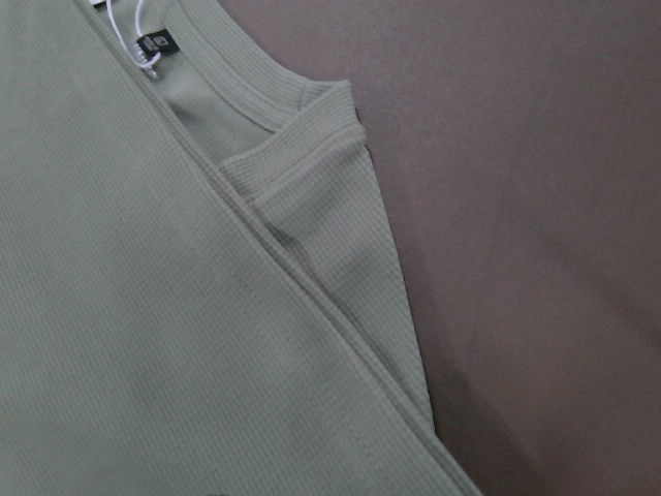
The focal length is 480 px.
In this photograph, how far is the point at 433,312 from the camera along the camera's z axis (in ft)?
0.542

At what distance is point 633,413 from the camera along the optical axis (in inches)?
5.74

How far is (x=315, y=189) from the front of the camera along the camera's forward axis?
0.596 ft

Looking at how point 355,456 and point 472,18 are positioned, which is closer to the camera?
point 355,456

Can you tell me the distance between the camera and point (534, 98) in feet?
0.567

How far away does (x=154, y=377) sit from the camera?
0.181 metres

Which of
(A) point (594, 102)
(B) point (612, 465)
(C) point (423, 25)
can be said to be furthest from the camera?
(C) point (423, 25)

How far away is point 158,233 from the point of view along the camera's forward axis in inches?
7.63

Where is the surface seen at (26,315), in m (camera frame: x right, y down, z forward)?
(-0.128, 0.029, 0.200)

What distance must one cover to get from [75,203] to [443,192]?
0.155 meters

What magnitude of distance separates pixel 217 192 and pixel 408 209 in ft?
0.247

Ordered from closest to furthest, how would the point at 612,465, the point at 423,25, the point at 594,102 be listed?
the point at 612,465 < the point at 594,102 < the point at 423,25

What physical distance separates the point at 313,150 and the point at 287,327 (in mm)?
67

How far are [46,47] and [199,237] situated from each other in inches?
5.01

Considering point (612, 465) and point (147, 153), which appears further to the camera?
point (147, 153)

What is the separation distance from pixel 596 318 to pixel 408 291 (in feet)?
0.198

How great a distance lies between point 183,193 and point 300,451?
10.8 cm

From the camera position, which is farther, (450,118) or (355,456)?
(450,118)

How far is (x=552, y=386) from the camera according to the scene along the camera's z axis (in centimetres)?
15.2

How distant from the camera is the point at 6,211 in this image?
21.4 centimetres

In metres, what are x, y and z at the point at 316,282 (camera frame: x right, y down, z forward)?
(-0.006, 0.013, 0.175)

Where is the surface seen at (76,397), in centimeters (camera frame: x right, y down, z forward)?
(-10.0, 5.9, 18.7)

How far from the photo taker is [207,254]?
18.7cm
